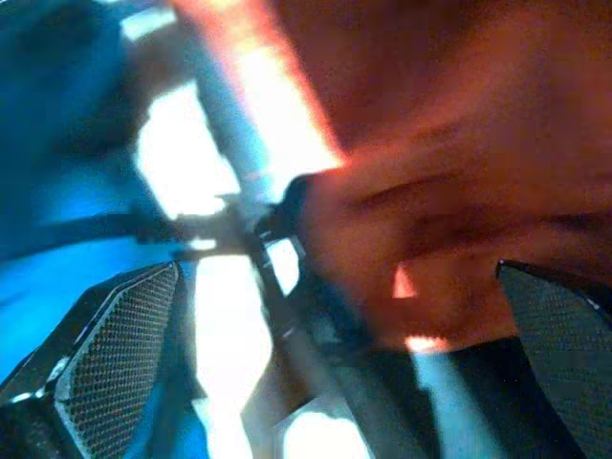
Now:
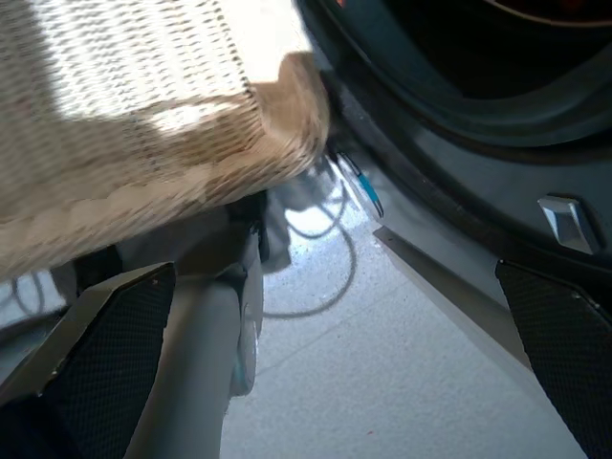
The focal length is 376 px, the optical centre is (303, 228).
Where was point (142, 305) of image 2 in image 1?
on the gripper
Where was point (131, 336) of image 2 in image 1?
on the gripper
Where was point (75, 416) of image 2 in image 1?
on the gripper
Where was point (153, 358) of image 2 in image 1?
on the gripper
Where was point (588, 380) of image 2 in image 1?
on the gripper
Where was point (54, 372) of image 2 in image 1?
on the gripper
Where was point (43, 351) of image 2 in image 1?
on the gripper
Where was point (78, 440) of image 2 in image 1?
on the gripper
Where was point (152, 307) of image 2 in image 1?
on the gripper
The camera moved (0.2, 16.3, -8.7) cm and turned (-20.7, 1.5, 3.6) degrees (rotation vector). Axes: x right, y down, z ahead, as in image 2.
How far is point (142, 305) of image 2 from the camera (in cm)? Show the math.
Match in image 1: it moves with the camera, so can't triangulate
Estimated depth ≈ 8.4 cm
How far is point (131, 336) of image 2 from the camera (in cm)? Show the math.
Match in image 1: it moves with the camera, so can't triangulate
Estimated depth ≈ 7.8 cm
